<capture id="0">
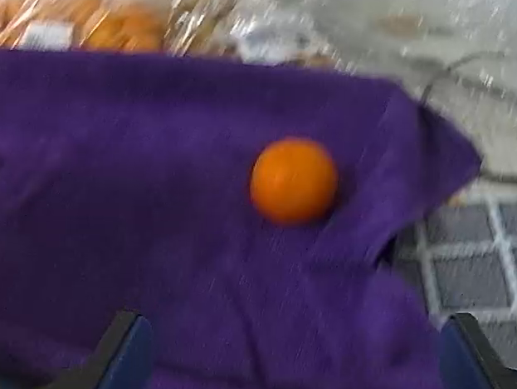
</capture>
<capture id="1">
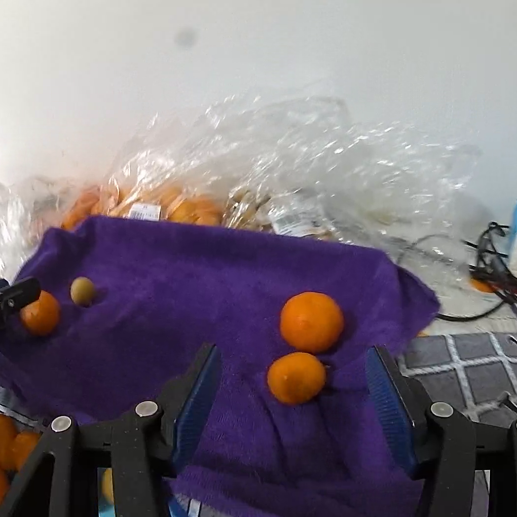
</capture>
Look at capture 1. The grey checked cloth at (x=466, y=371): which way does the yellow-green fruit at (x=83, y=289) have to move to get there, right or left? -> right
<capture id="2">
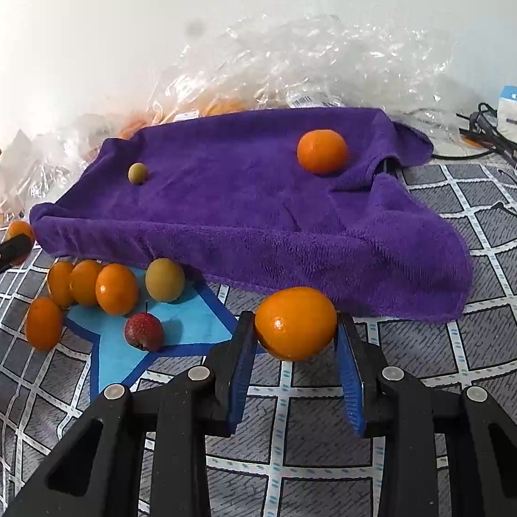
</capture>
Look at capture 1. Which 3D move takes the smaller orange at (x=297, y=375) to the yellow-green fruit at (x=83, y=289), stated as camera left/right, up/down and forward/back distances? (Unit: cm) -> left by 18.9, then up by 4.2, then forward by 6.1
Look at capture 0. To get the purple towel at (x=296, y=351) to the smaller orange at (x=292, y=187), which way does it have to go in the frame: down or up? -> up
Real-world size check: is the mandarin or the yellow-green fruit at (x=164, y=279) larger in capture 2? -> mandarin
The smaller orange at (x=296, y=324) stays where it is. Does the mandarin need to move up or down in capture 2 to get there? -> down
